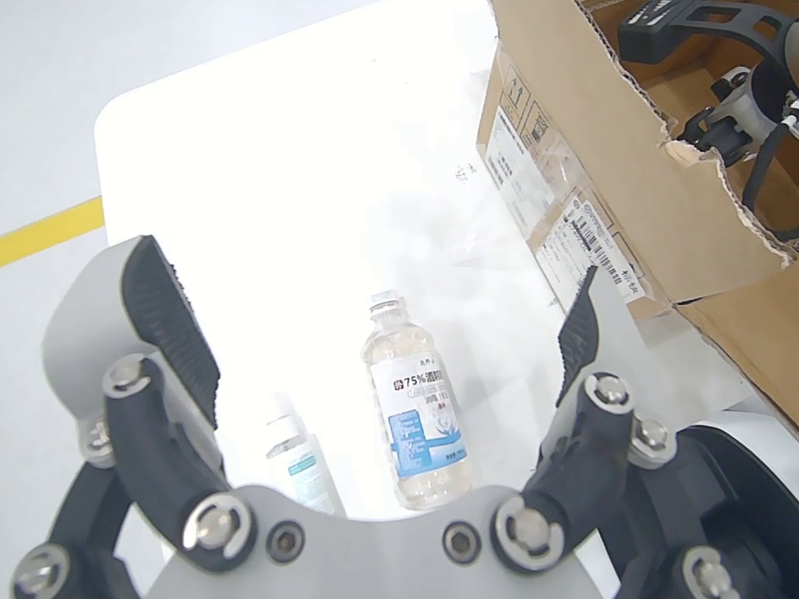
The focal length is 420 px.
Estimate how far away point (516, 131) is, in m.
0.344
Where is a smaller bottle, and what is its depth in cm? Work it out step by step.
Location: (295, 457)
Opposite edges: (271, 468), (320, 450)
Apparent span = sqrt((320 - 271)**2 + (468 - 450)**2) = 52 px
Physical span ~ 4.4 cm
Distance = focal length * physical span / apparent span = 420 * 4.4 / 52 = 35.5 cm
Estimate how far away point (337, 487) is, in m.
0.375
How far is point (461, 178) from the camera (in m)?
0.463
